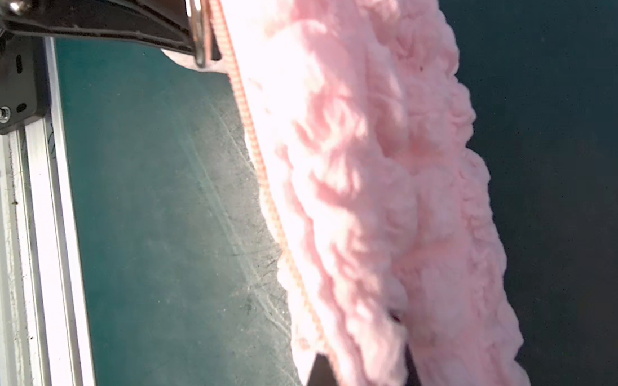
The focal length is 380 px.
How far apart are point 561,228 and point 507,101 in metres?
0.069

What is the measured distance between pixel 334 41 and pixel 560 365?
0.209 m

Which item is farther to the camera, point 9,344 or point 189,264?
point 9,344

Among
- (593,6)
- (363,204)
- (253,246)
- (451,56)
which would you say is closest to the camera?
(363,204)

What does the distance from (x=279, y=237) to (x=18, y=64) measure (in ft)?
1.190

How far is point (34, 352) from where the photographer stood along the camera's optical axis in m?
0.331

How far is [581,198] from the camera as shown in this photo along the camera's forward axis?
190mm

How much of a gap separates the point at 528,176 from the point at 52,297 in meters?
0.352

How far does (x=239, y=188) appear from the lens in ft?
0.864

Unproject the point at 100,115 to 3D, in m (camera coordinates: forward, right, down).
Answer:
(0.310, -0.163, -0.059)

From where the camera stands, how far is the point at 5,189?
0.344m

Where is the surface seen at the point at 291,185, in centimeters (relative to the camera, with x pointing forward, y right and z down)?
(7.5, -0.3, -0.2)

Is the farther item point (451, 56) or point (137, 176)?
point (137, 176)

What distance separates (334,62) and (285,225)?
3.1cm

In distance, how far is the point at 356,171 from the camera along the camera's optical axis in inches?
2.85

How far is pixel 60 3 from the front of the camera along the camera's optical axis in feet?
0.416

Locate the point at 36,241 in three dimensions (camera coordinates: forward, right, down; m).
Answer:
(0.334, -0.217, 0.033)

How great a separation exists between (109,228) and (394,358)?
0.946ft

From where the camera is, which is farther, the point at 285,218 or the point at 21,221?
the point at 21,221

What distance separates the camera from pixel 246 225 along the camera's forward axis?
0.262m

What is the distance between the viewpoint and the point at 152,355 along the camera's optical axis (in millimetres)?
290

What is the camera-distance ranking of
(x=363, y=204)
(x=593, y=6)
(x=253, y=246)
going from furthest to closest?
(x=253, y=246) → (x=593, y=6) → (x=363, y=204)

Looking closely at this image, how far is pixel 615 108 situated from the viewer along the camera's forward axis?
18.2 centimetres
